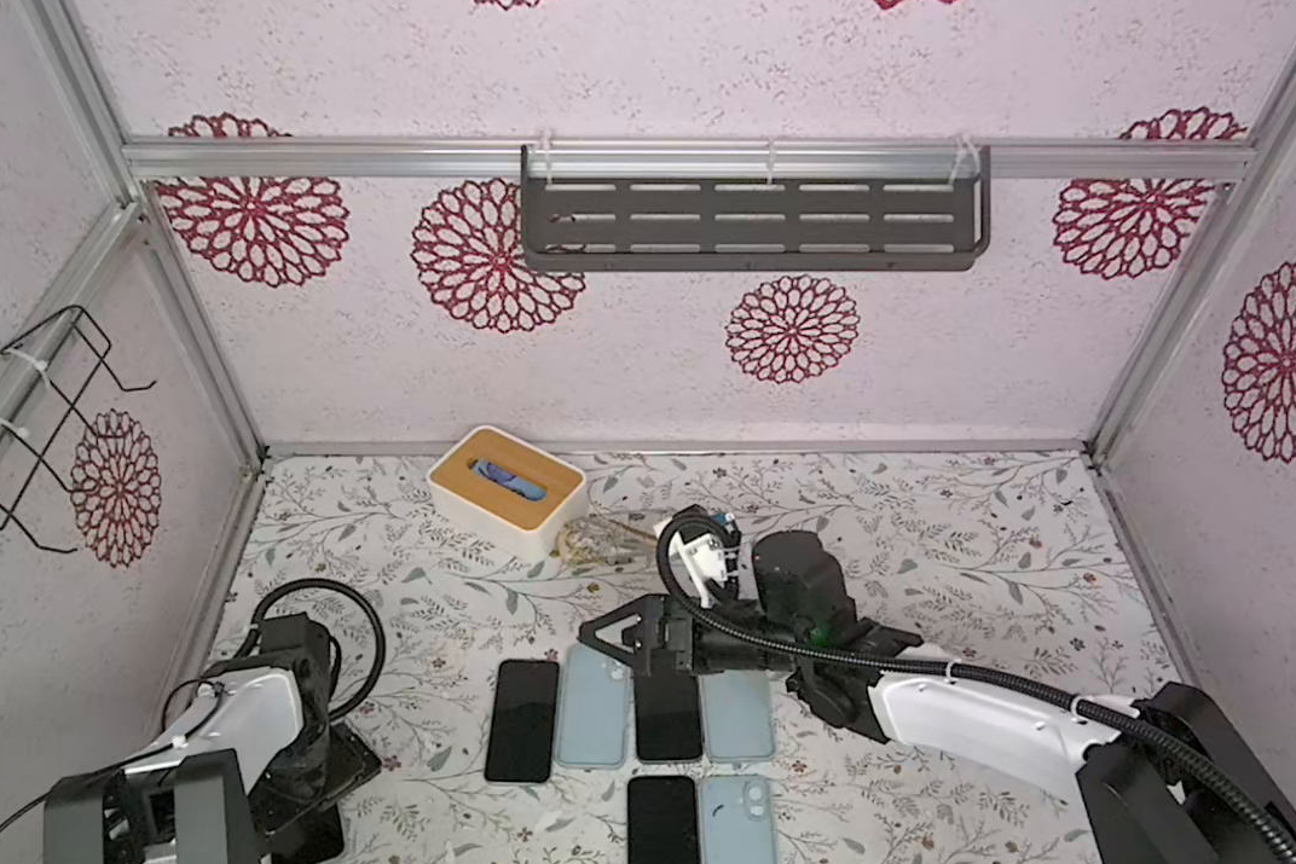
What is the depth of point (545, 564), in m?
1.116
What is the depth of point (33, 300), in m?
0.832
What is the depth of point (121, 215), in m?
0.940
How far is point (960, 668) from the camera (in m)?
0.603
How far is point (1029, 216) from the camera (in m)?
1.028
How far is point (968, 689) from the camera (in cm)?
59.2
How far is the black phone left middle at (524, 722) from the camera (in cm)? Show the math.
Endpoints: (516, 784), (532, 661)
Real span ≈ 13.6 cm
Apparent span = √((532 - 516)² + (784 - 661)²) = 124 px
Focal length ≈ 900 px
Distance = focal length · real span / apparent span = 900 · 13.6 / 124 = 98.7 cm
